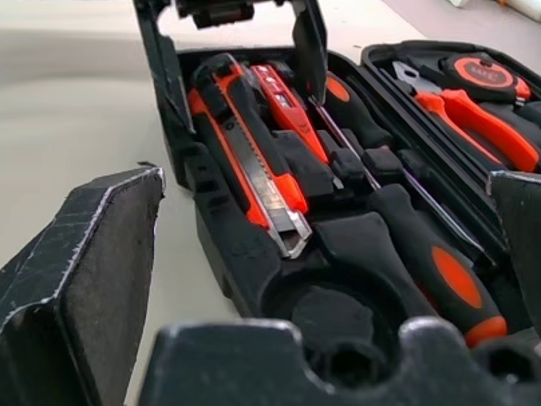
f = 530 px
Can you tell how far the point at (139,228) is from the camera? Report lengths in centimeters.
roughly 9.1 cm
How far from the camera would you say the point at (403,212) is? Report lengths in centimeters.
roughly 25.0 cm
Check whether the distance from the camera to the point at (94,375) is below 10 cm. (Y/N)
Y
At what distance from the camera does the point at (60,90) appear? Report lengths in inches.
roughly 12.8 in
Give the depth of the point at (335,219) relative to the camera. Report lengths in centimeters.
roughly 24.2 cm
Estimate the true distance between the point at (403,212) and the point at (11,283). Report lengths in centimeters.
roughly 20.9 cm
